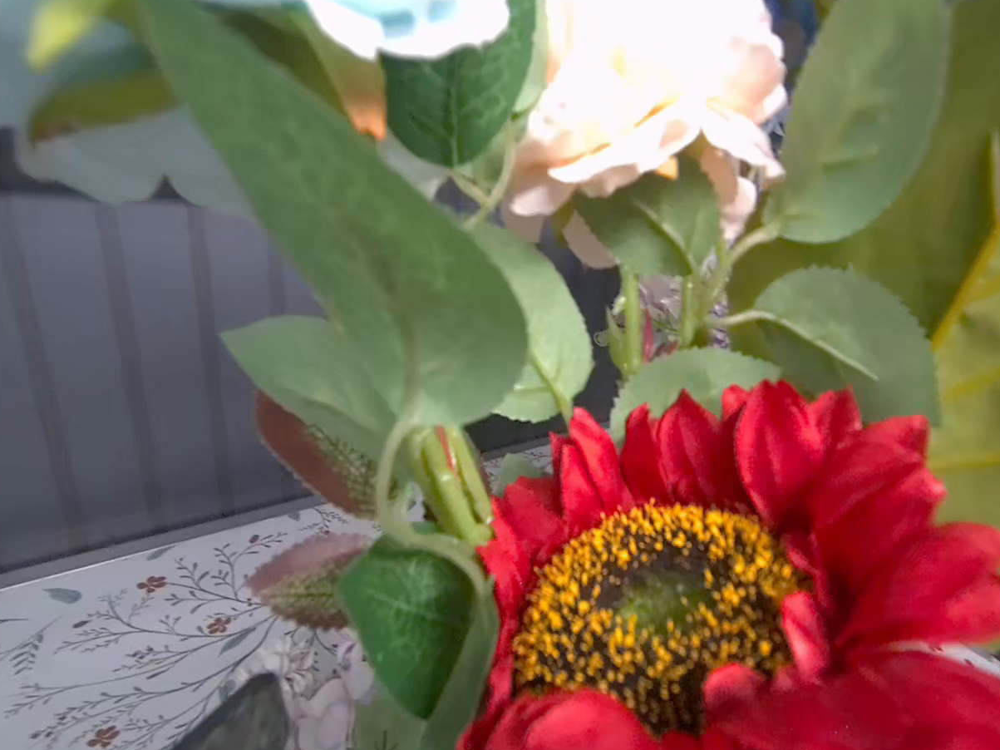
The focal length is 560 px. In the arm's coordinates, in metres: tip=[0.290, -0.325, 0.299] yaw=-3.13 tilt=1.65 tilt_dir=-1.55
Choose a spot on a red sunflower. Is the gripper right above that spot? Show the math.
Red sunflower: pixel (729, 574)
Going straight down, the gripper lands: below the image
Offset right in the image ≈ 0.024 m
Offset up in the image ≈ 0.003 m
Image right, in the arm's axes = (cos(yaw), sin(yaw)) = (cos(-3.13), sin(-3.13)) = (-1.000, -0.012)
Image up, in the arm's axes = (-sin(yaw), cos(yaw)) = (0.012, -1.000)
Move = offset right × image right + offset up × image up = 0.024 × (-1.000, -0.012) + 0.003 × (0.012, -1.000) = (-0.024, -0.003) m
Target = tip + move = (0.290, -0.325) + (-0.024, -0.003) = (0.266, -0.328) m
Distance to move = √((-0.024)² + (-0.003)²) = 0.024 m
Lined up (within 0.02 m)? 0.024 ≥ 0.02, so no
